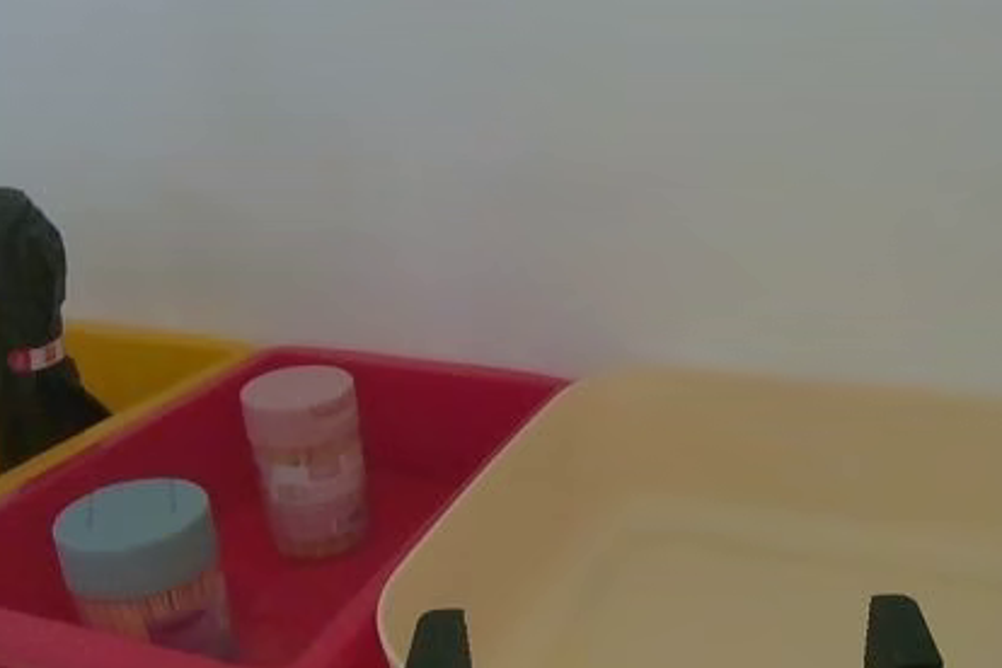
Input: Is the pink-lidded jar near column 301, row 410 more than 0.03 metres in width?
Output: Yes.
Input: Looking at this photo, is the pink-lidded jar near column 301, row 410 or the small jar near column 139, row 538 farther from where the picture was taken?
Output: The pink-lidded jar.
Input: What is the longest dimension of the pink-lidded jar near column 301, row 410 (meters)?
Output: Around 0.087 metres.
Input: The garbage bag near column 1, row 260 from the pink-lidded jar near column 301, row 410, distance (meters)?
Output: Around 0.151 metres.
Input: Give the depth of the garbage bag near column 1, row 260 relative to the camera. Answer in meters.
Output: Around 0.416 metres.
